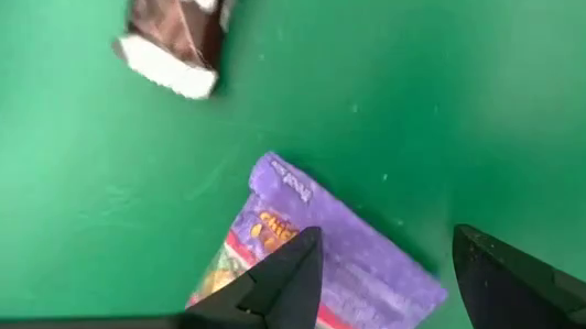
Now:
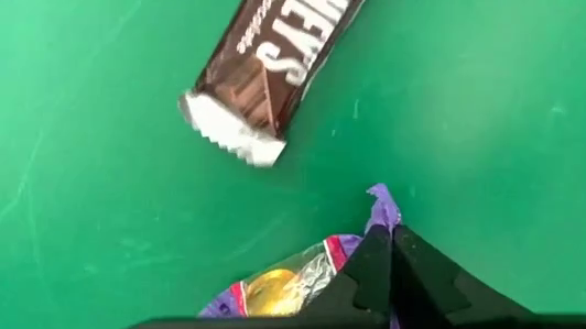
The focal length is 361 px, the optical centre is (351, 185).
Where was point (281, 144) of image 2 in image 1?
[211, 74]
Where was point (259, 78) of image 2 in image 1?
[173, 8]
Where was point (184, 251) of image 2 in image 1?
[153, 192]
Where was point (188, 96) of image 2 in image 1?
[121, 37]
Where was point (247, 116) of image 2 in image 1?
[172, 48]
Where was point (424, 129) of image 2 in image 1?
[351, 39]
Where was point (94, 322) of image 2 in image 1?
[95, 264]
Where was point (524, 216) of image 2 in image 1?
[477, 121]
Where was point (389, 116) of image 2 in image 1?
[313, 30]
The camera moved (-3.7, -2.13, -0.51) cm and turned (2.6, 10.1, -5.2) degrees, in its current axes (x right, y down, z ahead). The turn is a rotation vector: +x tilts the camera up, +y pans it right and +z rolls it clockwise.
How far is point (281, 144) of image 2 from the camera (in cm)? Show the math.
Same point in image 1: (211, 74)
Lens distortion: small
Corrected for the turn = (211, 74) rotated by (-2.6, -10.1, 5.2) degrees = (146, 67)
Shift in x = 146 − 281 = -135 px
Pixels from centre = 146 − 351 = -205 px
Depth = (focal length × move right − pixels from centre × move ahead) / shift = (361 × (-3.7) − (-205) × (-0.51)) / (-135) = (-1335.7 − 104.55) / (-135) = -1440.25 / (-135) = 10.7 cm
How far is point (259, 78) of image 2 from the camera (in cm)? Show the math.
Same point in image 1: (173, 8)
Lens distortion: small
Corrected for the turn = (173, 8) rotated by (-2.6, -10.1, 5.2) degrees = (109, -9)
Shift in x = 109 − 259 = -150 px
Pixels from centre = 109 − 351 = -242 px
Depth = (focal length × move right − pixels from centre × move ahead) / shift = (361 × (-3.7) − (-242) × (-0.51)) / (-150) = (-1335.7 − 123.42) / (-150) = -1459.12 / (-150) = 9.7 cm
